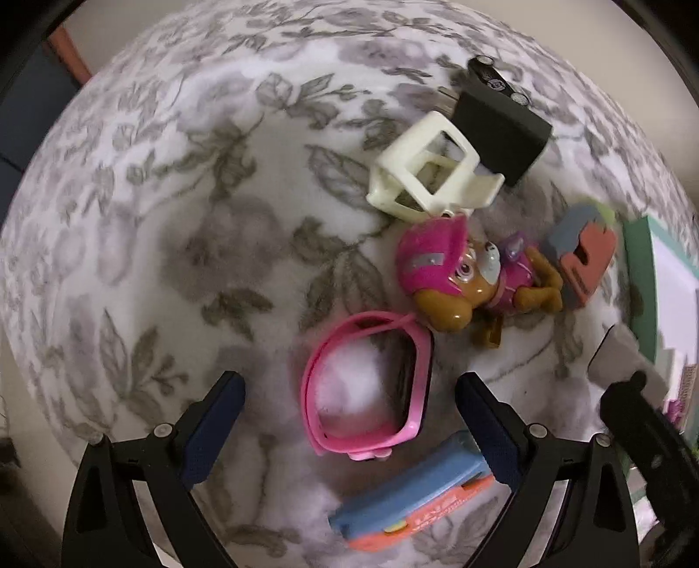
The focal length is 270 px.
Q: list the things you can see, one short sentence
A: Black gripper fingers, a pink band, a toy pup, a white plastic frame, a black block, a blue and orange item and a green-edged container on a floral cloth.
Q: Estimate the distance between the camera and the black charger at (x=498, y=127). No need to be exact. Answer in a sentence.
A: Measured from the camera, the black charger at (x=498, y=127) is 10 cm away.
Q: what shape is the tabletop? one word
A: Round
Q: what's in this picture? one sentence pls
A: A two-fingered black gripper is over a round table with a floral cloth, where a pink band and several small toys and plastic items are scattered.
